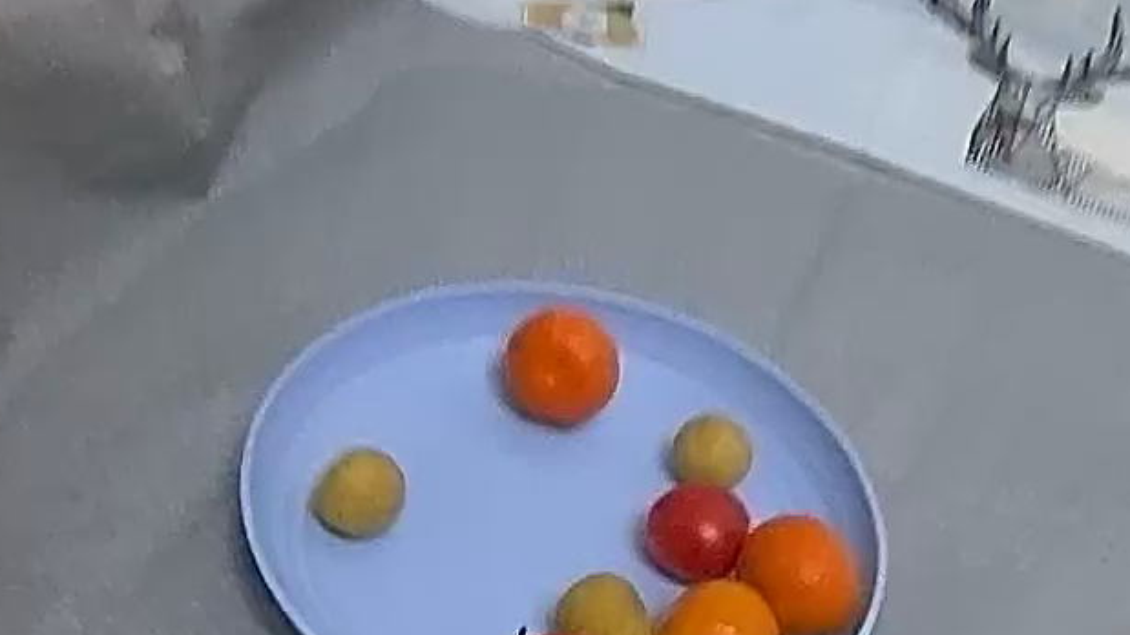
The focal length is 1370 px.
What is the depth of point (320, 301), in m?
0.49
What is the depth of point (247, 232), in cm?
50.9
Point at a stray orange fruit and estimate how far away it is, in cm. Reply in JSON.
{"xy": [800, 562], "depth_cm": 38.4}
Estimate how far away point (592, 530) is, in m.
0.42
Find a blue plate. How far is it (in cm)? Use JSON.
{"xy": [515, 513], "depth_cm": 41.7}
